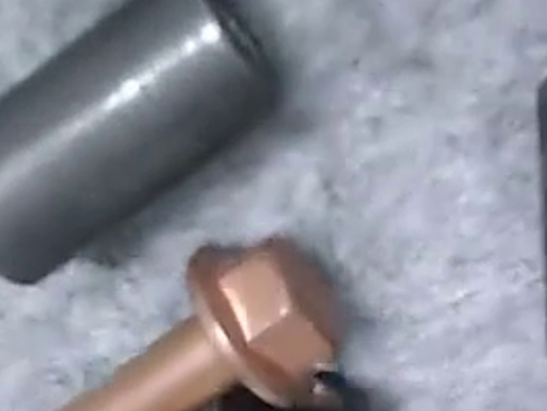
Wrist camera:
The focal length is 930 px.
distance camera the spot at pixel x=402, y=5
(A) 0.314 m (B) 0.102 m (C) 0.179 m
(B) 0.102 m
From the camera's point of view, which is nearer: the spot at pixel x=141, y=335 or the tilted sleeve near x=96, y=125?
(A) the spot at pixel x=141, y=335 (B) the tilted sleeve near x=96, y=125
(B) the tilted sleeve near x=96, y=125
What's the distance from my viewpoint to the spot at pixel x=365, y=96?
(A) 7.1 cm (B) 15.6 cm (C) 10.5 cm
(C) 10.5 cm
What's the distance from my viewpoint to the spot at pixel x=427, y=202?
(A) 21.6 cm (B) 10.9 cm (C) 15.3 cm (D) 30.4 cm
(B) 10.9 cm
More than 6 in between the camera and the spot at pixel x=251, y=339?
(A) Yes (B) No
(B) No
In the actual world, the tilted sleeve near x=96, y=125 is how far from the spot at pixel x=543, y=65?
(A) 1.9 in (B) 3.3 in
(A) 1.9 in
